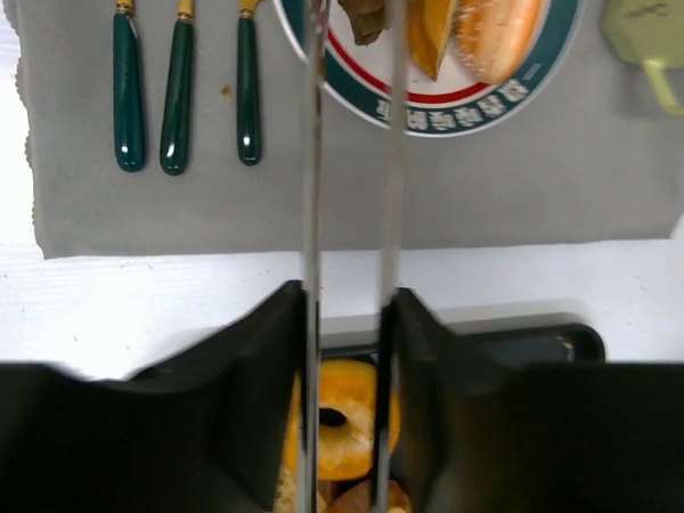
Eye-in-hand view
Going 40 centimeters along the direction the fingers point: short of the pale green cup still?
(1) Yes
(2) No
2
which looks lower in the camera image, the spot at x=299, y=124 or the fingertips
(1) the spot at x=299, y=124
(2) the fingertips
2
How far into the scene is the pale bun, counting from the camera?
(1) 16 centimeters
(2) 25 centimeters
2
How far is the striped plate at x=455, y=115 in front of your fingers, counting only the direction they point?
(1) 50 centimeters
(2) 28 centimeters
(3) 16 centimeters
3
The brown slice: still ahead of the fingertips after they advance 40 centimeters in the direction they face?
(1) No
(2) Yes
1
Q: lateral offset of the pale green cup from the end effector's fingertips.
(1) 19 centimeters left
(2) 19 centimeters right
2
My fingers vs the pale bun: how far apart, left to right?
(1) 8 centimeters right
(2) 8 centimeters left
1
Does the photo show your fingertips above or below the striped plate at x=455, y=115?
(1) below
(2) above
1
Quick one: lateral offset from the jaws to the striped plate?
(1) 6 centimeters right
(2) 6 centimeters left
1
